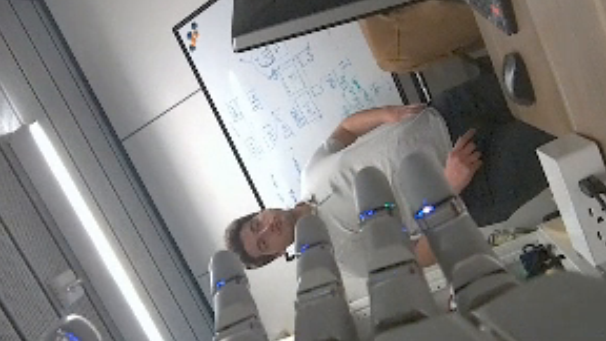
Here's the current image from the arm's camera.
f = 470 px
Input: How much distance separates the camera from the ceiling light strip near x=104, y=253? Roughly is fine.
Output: 178 cm
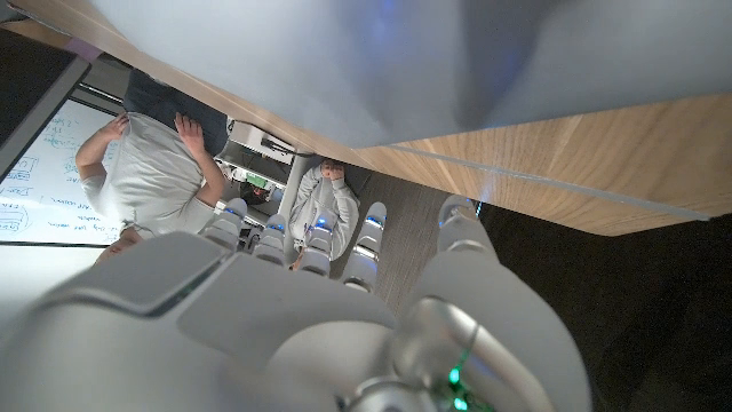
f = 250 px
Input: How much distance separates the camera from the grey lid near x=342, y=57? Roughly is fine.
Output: 13 cm
